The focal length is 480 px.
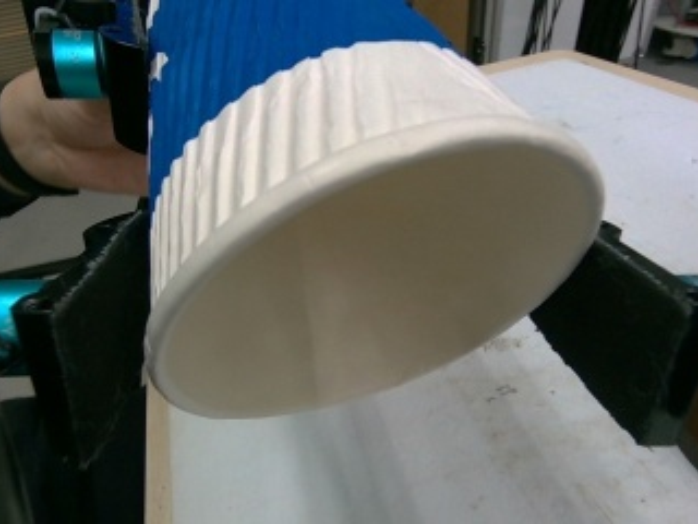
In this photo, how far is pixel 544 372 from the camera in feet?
0.794

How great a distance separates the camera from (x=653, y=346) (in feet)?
0.256

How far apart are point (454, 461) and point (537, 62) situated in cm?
56.8

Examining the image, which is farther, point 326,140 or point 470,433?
point 470,433

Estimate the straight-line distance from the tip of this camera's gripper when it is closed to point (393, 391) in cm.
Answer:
14.1

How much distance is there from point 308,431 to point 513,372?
0.105m

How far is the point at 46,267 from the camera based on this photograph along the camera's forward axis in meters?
1.573

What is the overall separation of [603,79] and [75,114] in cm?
55.5

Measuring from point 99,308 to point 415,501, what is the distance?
0.543 ft

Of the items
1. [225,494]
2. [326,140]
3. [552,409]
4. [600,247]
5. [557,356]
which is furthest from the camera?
[557,356]

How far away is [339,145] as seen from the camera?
0.175ft

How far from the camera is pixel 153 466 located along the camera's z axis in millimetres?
213

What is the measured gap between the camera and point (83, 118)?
0.192 metres

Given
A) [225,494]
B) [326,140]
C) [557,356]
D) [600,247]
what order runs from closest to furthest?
[326,140]
[600,247]
[225,494]
[557,356]

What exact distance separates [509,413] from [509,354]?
0.036 meters

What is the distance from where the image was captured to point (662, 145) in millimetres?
418

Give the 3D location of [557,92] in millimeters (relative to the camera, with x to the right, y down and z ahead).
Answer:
(225, -184, 534)

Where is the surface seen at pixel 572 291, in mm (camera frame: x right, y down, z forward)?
(44, 6, 98)

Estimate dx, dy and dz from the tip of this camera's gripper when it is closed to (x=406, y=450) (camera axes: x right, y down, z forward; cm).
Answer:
(2.7, 7.7, 10.1)

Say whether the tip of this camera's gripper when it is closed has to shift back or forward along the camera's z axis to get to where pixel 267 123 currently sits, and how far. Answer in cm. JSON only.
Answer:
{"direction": "back", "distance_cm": 5.4}

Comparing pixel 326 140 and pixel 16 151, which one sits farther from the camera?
pixel 16 151

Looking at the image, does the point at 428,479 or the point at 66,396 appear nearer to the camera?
the point at 66,396

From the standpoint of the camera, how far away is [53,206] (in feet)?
6.363

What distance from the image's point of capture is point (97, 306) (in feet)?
0.242

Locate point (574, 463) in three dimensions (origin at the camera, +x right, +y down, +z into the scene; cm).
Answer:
(9.3, 8.4, 20.4)

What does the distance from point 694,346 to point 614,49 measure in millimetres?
1534

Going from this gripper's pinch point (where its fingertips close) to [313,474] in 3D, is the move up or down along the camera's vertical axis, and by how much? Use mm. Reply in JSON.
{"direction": "down", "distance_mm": 87}
